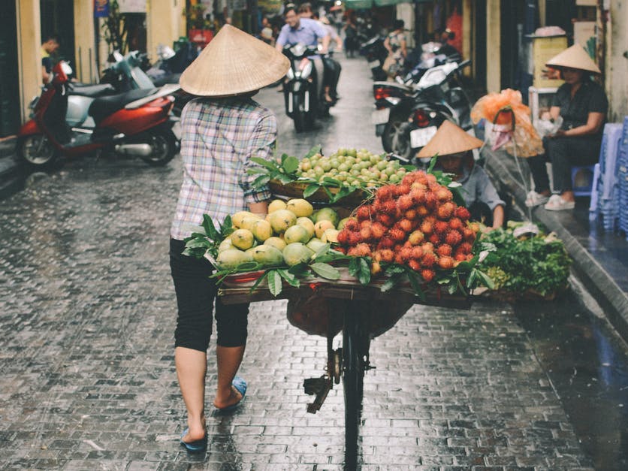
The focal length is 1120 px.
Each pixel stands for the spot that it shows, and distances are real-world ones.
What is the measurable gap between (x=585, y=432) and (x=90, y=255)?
209 inches

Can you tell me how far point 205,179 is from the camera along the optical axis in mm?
5203

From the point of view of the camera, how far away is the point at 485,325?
744 centimetres

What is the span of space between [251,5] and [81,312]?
43798 millimetres

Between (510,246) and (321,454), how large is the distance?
3.32 meters

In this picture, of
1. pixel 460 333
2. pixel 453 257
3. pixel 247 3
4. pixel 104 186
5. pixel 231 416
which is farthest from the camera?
pixel 247 3

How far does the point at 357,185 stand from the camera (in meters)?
4.98

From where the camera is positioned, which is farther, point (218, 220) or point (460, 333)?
point (460, 333)

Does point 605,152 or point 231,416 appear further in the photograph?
point 605,152

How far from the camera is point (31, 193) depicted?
1309cm

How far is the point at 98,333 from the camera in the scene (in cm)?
719

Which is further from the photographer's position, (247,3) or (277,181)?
(247,3)

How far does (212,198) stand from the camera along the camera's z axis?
5.20 m

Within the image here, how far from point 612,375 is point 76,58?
19.7 m

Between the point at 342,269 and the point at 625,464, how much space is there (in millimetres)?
1652

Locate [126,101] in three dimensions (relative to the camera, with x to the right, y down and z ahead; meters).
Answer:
(-2.55, -1.82, 15.18)

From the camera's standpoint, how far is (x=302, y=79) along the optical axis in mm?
18484

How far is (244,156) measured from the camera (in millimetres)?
5159

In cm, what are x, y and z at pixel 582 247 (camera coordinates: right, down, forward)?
(216, 10, 904)

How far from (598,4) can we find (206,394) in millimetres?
7853

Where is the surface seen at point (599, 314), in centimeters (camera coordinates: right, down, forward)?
(196, 54, 773)

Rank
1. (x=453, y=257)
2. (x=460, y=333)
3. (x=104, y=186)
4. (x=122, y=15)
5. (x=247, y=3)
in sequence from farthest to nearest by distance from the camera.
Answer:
(x=247, y=3) → (x=122, y=15) → (x=104, y=186) → (x=460, y=333) → (x=453, y=257)

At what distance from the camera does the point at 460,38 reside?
29.8 m
